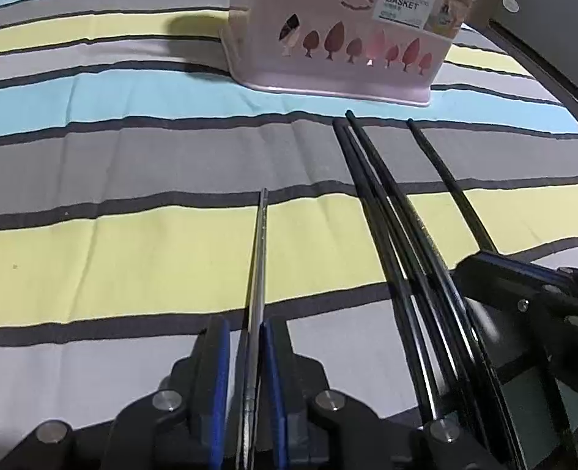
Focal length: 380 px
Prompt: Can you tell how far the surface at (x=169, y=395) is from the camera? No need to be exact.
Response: 0.08m

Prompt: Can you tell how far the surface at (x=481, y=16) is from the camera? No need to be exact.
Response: 2.29m

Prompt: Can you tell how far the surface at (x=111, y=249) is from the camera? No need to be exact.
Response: 0.13m

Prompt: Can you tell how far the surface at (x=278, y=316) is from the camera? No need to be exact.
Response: 0.13m

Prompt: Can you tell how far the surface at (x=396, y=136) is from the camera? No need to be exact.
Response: 0.21m

